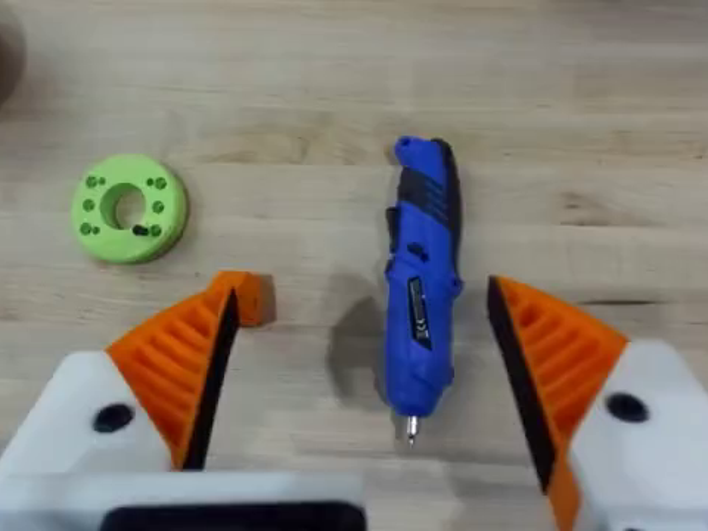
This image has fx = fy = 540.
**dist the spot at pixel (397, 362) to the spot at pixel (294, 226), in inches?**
About 5.5 in.

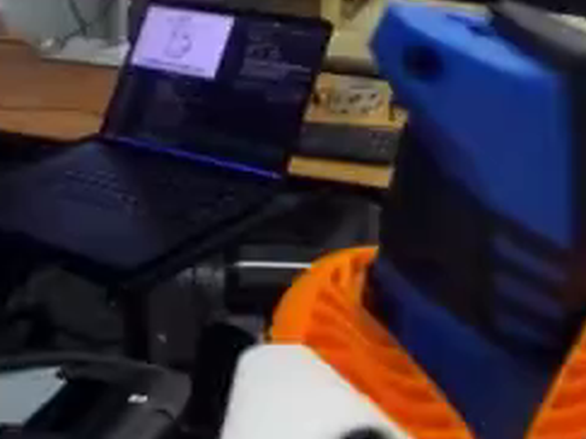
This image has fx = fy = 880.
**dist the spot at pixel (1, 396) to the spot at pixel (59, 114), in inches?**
About 52.5 in.

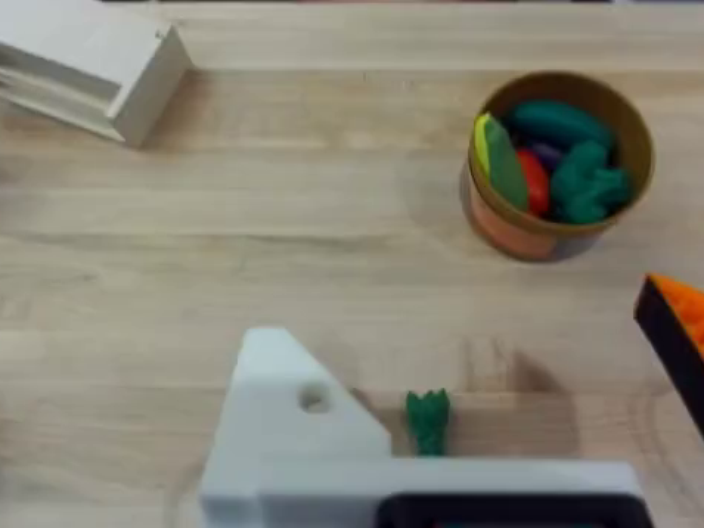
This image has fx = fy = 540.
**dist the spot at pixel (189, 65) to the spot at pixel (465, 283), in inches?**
About 14.2 in.

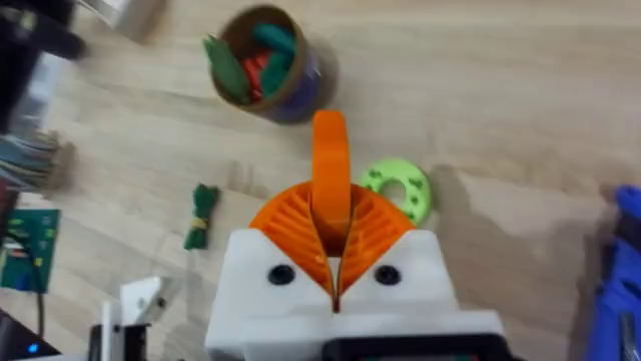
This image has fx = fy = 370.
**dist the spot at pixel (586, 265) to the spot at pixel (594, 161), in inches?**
About 4.2 in.

